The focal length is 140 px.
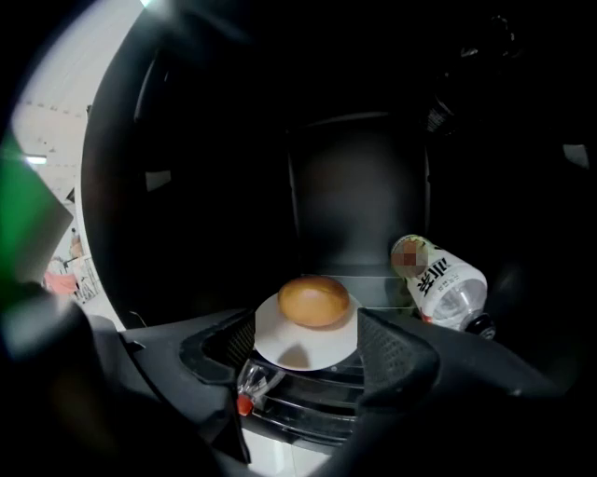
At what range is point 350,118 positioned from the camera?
0.735 ft

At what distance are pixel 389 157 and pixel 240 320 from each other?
0.326m

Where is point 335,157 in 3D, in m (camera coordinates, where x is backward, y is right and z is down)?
(-0.259, 0.068, -0.165)

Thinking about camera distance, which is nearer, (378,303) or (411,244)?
(411,244)

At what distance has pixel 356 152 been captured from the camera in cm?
24.2

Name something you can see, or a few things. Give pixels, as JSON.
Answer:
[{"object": "clear drink bottle", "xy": [449, 287]}, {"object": "white plate", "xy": [279, 336]}, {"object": "brown bun", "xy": [312, 301]}]

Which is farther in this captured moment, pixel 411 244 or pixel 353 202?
pixel 353 202

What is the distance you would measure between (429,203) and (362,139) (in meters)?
0.182

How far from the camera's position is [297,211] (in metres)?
0.318

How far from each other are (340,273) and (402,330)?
277 mm

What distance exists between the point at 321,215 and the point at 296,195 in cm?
7.3

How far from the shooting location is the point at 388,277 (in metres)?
0.275

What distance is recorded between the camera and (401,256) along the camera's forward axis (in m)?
0.219

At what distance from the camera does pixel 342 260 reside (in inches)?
12.46

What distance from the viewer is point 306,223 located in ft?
1.048

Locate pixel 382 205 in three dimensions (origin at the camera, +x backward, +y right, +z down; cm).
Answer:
(-25.6, 16.2, -6.8)

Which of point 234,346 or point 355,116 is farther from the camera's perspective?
point 355,116

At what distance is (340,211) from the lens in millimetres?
288
